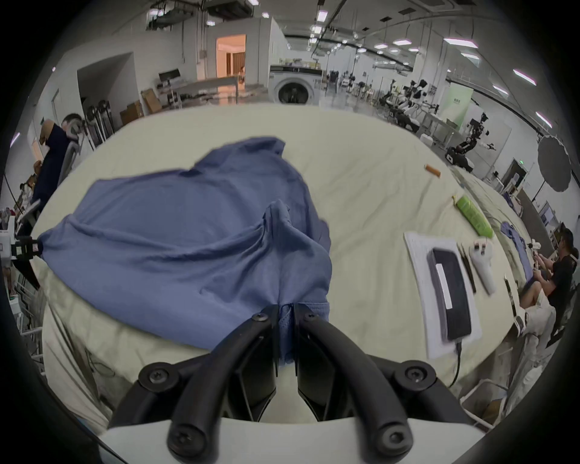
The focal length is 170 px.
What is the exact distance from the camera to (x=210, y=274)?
0.189 metres

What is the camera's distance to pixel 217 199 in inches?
9.93

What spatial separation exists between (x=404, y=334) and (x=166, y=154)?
2.120 feet

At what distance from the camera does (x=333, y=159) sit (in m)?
0.384

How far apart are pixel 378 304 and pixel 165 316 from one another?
233mm

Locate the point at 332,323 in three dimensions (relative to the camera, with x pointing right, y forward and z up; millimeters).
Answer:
(49, 177, -104)

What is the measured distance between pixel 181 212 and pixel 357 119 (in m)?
0.859

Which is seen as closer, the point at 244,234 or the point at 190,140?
the point at 244,234

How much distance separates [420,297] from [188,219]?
326 mm

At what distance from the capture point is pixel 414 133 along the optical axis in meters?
3.229

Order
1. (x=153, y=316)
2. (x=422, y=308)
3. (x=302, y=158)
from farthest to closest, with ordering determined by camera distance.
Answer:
(x=302, y=158)
(x=422, y=308)
(x=153, y=316)

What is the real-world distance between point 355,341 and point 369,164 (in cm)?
40.0

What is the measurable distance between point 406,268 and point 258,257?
222 mm

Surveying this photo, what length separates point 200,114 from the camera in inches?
24.66

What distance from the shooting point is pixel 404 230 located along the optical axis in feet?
0.880

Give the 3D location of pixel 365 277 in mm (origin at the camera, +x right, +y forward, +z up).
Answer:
(101, 213, -61)

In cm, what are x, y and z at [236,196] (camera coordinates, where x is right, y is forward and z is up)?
(-8.5, 25.9, 5.7)

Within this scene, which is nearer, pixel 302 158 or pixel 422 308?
pixel 422 308

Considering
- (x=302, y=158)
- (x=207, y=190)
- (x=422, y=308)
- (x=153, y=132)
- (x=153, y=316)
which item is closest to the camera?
(x=153, y=316)

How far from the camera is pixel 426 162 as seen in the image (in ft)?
1.651

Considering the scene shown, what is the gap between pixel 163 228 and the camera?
17.5 centimetres

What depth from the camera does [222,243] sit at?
0.164 m

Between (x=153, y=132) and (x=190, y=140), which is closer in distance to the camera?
(x=190, y=140)
